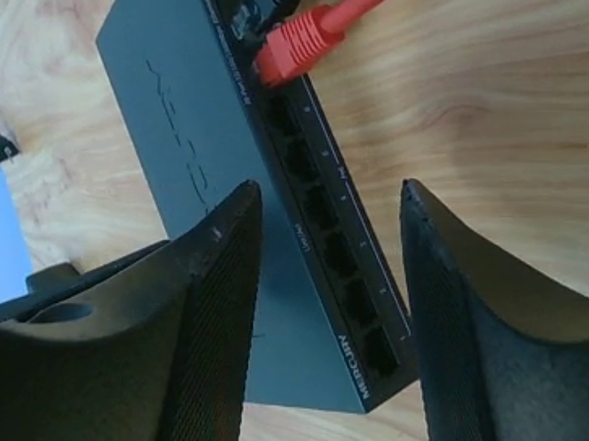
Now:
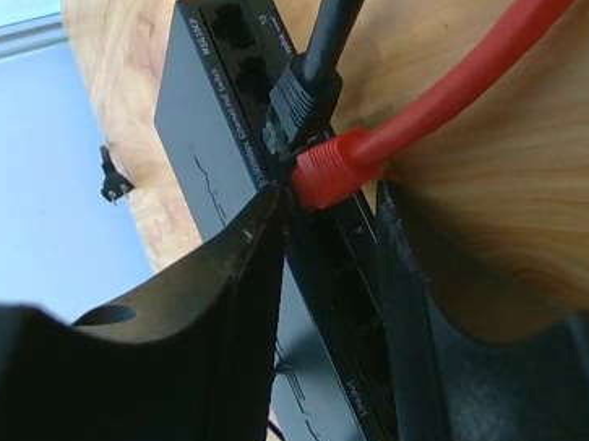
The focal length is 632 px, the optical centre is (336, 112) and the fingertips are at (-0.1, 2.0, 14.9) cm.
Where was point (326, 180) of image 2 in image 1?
[294, 50]
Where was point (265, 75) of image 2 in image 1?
out of view
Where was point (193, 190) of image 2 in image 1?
[135, 101]
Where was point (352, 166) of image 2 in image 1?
[323, 32]
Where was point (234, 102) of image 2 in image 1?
out of view
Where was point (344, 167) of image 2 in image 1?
[315, 34]
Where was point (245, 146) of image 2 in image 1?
[218, 29]
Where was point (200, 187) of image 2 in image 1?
[147, 92]
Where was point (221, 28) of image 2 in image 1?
out of view
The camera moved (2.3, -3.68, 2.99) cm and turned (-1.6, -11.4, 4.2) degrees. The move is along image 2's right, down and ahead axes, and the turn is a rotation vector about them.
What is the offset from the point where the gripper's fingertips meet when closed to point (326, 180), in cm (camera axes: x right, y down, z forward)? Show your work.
Same point in image 1: (294, 50)
Lens distortion: small
Without the rotation = (294, 50) rotated by (1.6, 11.4, -4.2) degrees = (415, 30)
Disparity in y = 30 - 180 = -150 px
Pixels from centre = 30 - 112 = -82 px
Depth = (focal length * move down - pixels from centre * move ahead) / disparity = (632 * (-3.68) - (-82) * 2.99) / (-150) = (-2325.76 - (-245.18)) / (-150) = -2080.58 / (-150) = 13.9 cm
Right of the camera = (x - centre x) * depth / focal length = (326 - 336) * 13.9 / 632 = -0.2 cm
Down from the camera = (y - centre y) * depth / focal length = (180 - 112) * 13.9 / 632 = 1.5 cm
Offset = (right, down, depth) - fingertips = (-0.2, 1.5, 13.9) - (-0.1, 2.0, 14.9) = (-0.1, -0.5, -1.0) cm
Between the fingers? maybe
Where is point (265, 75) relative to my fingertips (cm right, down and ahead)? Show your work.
Same point in image 1: out of view, so can't triangulate
Depth ≈ 16.6 cm
Right of the camera = (x - centre x) * depth / focal length = (265 - 336) * 16.6 / 632 = -1.9 cm
Down from the camera = (y - centre y) * depth / focal length = (75 - 112) * 16.6 / 632 = -1.0 cm
Offset = (right, down, depth) - fingertips = (-1.9, -1.0, 16.6) - (-0.1, 2.0, 14.9) = (-1.8, -3.0, 1.7) cm
Between the fingers? no
